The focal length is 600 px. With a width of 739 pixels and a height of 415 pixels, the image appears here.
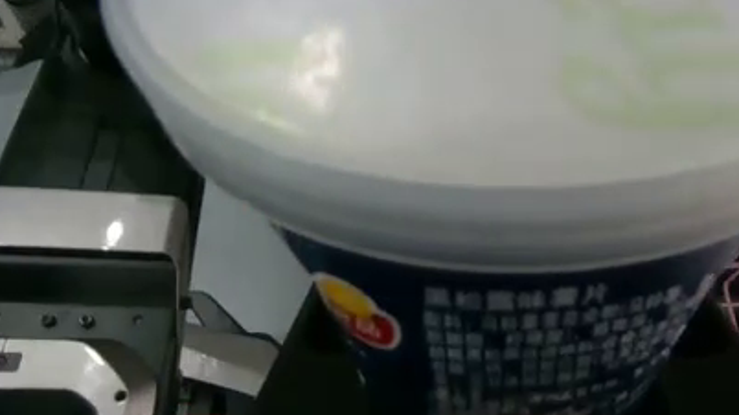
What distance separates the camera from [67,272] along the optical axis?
17.07 inches

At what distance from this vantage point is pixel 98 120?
1.608 feet

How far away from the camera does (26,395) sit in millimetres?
406

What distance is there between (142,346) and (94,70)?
0.228 metres

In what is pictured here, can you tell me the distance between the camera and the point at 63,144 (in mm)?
475

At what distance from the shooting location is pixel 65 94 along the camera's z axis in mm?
500

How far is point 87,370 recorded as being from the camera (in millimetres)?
417

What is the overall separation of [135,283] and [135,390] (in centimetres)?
7.1

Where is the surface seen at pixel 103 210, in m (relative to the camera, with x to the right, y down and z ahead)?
(-0.184, 0.001, 0.448)

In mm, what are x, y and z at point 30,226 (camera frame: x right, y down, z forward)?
(-228, 13, 438)

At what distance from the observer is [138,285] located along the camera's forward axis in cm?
44.2

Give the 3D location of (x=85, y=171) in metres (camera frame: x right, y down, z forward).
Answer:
(-0.204, -0.027, 0.464)

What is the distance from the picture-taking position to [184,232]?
467mm

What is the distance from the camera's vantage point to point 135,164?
0.474 metres
